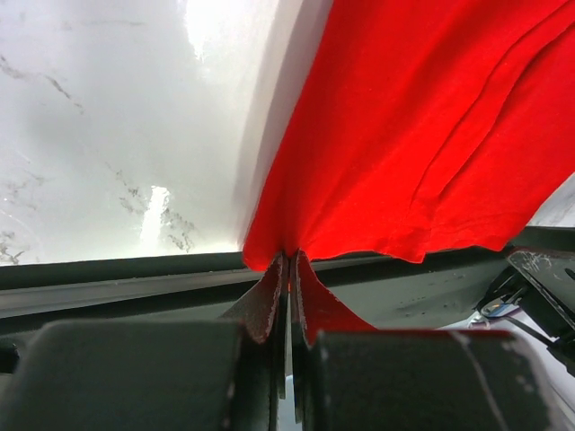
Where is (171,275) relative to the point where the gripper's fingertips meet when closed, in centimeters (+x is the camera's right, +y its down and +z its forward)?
(-5.0, 0.6, 0.1)

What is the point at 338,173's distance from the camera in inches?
5.58

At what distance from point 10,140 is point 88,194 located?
0.024m

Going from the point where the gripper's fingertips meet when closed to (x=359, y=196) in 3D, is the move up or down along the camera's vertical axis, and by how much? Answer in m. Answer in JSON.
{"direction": "up", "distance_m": 0.028}

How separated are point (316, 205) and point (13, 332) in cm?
12.7

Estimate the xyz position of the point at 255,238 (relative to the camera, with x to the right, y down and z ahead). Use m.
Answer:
(-0.016, 0.009, 0.151)

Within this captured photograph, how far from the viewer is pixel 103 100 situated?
0.090m

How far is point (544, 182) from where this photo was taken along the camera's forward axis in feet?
0.782

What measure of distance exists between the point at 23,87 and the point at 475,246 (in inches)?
12.66

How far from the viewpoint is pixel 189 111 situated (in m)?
0.102

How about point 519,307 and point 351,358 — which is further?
point 519,307

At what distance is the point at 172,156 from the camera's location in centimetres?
11.0

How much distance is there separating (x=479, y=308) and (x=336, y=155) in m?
0.375

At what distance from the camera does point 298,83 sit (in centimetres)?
11.2

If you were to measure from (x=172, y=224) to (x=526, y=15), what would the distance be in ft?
0.496

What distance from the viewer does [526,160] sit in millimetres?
212

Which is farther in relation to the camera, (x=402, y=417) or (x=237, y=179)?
(x=237, y=179)

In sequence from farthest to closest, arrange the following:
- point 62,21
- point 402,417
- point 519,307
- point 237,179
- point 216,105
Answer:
point 519,307 → point 237,179 → point 216,105 → point 62,21 → point 402,417

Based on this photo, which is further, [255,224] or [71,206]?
[255,224]

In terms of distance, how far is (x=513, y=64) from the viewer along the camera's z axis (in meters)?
0.150

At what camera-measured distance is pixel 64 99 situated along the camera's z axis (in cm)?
8.6

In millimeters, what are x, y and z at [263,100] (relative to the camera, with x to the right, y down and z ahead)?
(-9, -37, 110)

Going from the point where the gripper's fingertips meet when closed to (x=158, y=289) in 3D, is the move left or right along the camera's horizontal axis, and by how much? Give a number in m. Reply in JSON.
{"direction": "left", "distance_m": 0.057}

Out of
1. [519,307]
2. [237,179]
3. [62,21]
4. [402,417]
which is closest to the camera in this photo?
[402,417]

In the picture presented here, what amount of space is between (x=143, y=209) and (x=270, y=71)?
62mm

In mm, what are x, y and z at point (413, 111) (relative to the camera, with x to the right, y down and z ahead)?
(48, -41, 138)

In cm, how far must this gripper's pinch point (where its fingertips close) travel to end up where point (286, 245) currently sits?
0.7
